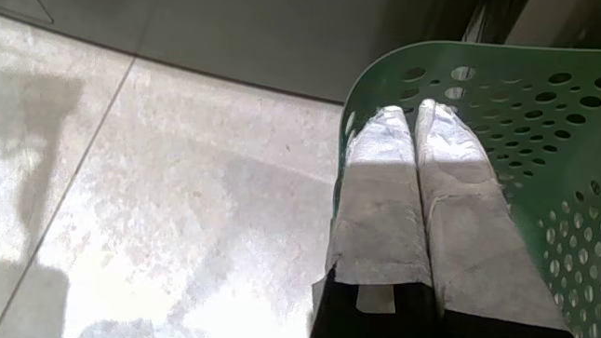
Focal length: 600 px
Determine whether the surface at (166, 127) is positioned at a distance of less than 200 cm from the camera. (Y/N)
Y

What's the z-distance of the surface at (447, 75) from the camera?
47.2 cm

Can you tell if the surface at (234, 200) is closer to the camera than the surface at (572, 238)? (Y/N)
N

is the surface at (593, 58) further away than 100 cm from cam
(Y/N)
N

